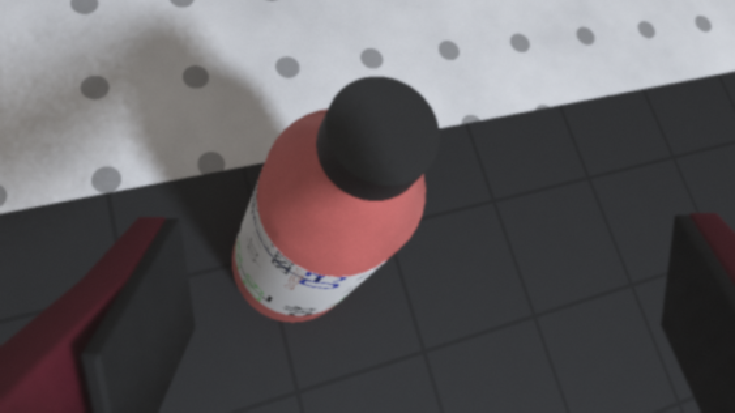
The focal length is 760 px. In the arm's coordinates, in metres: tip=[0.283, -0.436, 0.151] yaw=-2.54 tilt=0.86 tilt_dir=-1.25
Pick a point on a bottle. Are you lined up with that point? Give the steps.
Bottle: at (336, 199)
Where the gripper would land, going straight down: (261, 388)
Error right in the image ≈ 0.002 m
Error up in the image ≈ 0.038 m
Image right, in the arm's axes = (cos(yaw), sin(yaw)) = (cos(-2.54), sin(-2.54)) = (-0.824, -0.566)
Image up, in the arm's axes = (-sin(yaw), cos(yaw)) = (0.566, -0.824)
Move = error right · image right + error up · image up = 0.002 · (-0.824, -0.566) + 0.038 · (0.566, -0.824) = (0.020, -0.032) m
Goal = tip + move = (0.283, -0.436) + (0.020, -0.032) = (0.303, -0.468) m
Length of the move = √(0.020² + (-0.032)²) = 0.038 m
Lined up (within 0.02 m)? 0.038 ≥ 0.02, so no
